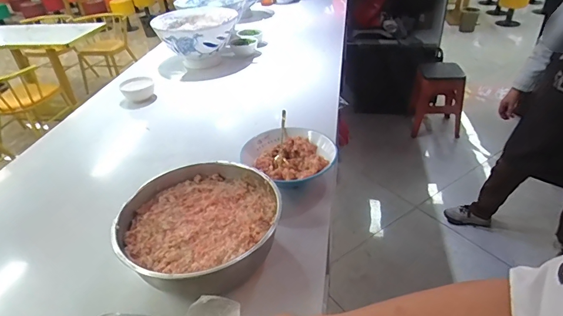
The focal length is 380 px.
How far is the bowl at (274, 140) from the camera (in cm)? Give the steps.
Endpoints: (259, 133), (321, 174)
Physical span ≈ 15.9 cm
Span in pixels = √((321 - 259)² + (174 - 133)²) = 74 px
Distance from the camera = focal length × physical span / span in pixels = 380 × 15.9 / 74 = 81.6 cm
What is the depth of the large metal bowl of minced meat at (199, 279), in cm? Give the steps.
Endpoints: (110, 230), (276, 229)
Physical span ≈ 27.3 cm
Span in pixels = √((276 - 110)² + (230 - 229)²) = 166 px
Distance from the camera = focal length × physical span / span in pixels = 380 × 27.3 / 166 = 62.5 cm
